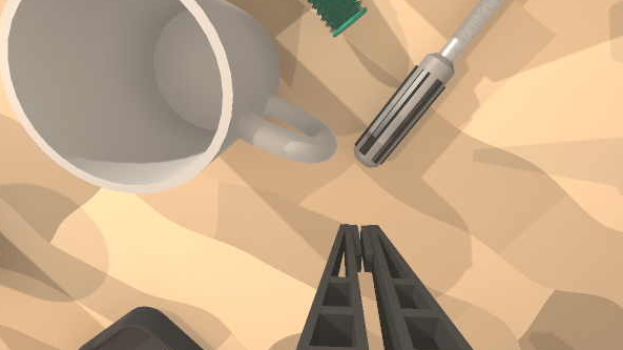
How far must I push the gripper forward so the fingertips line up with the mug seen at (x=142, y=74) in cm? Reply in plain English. Roughly 7.2 cm ahead of the tips.
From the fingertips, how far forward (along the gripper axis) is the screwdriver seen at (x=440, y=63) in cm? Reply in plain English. Approx. 6.8 cm.
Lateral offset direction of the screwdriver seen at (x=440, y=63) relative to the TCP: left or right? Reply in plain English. Going by the photo, right.
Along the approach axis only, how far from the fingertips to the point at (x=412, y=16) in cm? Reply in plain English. Close to 8.5 cm.
